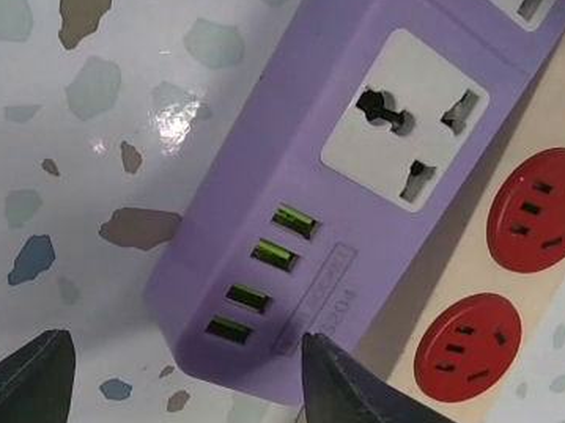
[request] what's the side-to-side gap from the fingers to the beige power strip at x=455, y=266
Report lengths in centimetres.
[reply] right 7.3
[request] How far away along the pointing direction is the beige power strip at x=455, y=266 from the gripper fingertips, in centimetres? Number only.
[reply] 2.5
